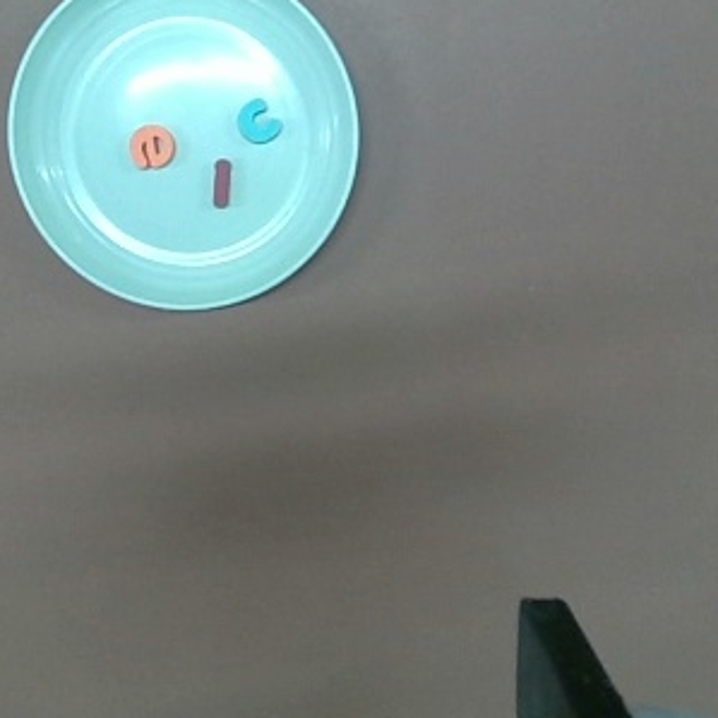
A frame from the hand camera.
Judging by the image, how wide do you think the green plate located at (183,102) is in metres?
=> 0.197 m, roughly.
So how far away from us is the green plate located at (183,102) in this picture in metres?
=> Close to 0.540 m.
